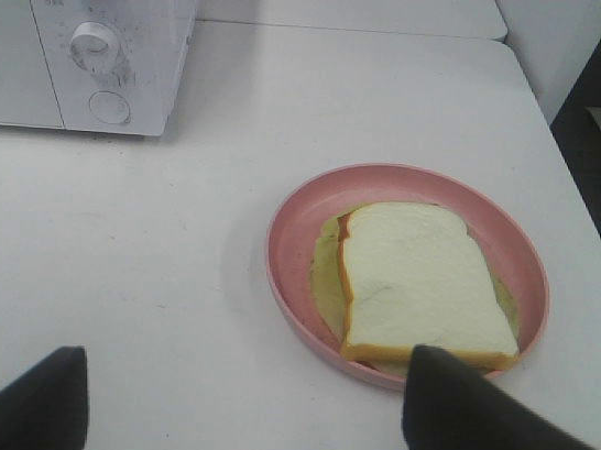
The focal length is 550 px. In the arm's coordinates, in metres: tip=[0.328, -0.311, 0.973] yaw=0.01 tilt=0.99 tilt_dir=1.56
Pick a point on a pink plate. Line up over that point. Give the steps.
Pink plate: at (279, 256)
Going straight down, the gripper lands: below the image
Offset right in the image ≈ 0.038 m
Offset up in the image ≈ 0.201 m
Image right, in the arm's axes = (cos(yaw), sin(yaw)) = (cos(0.01), sin(0.01)) = (1.000, 0.010)
Image up, in the arm's axes = (-sin(yaw), cos(yaw)) = (-0.010, 1.000)
Move = offset right * image right + offset up * image up = 0.038 * (1.000, 0.010) + 0.201 * (-0.010, 1.000) = (0.036, 0.201) m
Target = tip + move = (0.328, -0.311) + (0.036, 0.201) = (0.364, -0.110) m
Length of the move = sqrt(0.036^2 + 0.201^2) = 0.204 m
Lined up already (within 0.02 m)? 0.204 >= 0.02, so no
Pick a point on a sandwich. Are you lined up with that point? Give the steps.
Sandwich: at (419, 286)
Going straight down, the gripper lands: below the image
Offset right in the image ≈ 0.127 m
Offset up in the image ≈ 0.149 m
Image right, in the arm's axes = (cos(yaw), sin(yaw)) = (cos(0.01), sin(0.01)) = (1.000, 0.010)
Image up, in the arm's axes = (-sin(yaw), cos(yaw)) = (-0.010, 1.000)
Move = offset right * image right + offset up * image up = 0.127 * (1.000, 0.010) + 0.149 * (-0.010, 1.000) = (0.126, 0.150) m
Target = tip + move = (0.328, -0.311) + (0.126, 0.150) = (0.454, -0.161) m
Length of the move = sqrt(0.126^2 + 0.150^2) = 0.196 m
Lined up (within 0.02 m)? 0.196 >= 0.02, so no
